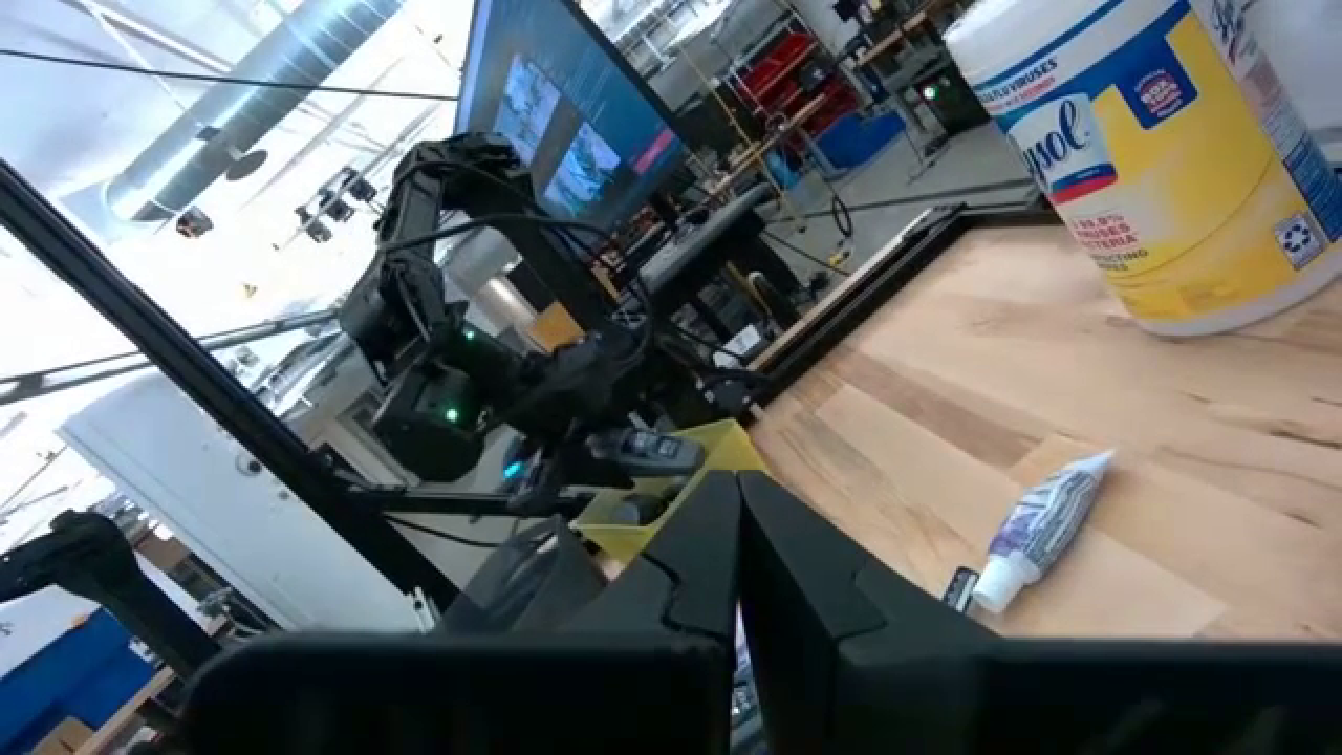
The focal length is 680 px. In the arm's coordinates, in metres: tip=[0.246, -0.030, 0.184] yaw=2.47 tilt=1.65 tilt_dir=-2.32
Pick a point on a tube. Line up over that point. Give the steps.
Tube: pixel (1041, 525)
Spot straight below the gripper: below the picture
Gap right in the picture ≈ 0.060 m
Gap up in the picture ≈ 0.195 m
Picture right, in the arm's axes = (cos(yaw), sin(yaw)) = (cos(2.47), sin(2.47)) = (-0.783, 0.622)
Picture up, in the arm's axes = (-sin(yaw), cos(yaw)) = (-0.622, -0.783)
Move = gap right × picture right + gap up × picture up = 0.060 × (-0.783, 0.622) + 0.195 × (-0.622, -0.783) = (-0.168, -0.115) m
Target = tip + move = (0.246, -0.030) + (-0.168, -0.115) = (0.078, -0.145) m
Distance to move = √((-0.168)² + (-0.115)²) = 0.204 m
Lined up before the move (within 0.02 m)? 0.204 ≥ 0.02, so no
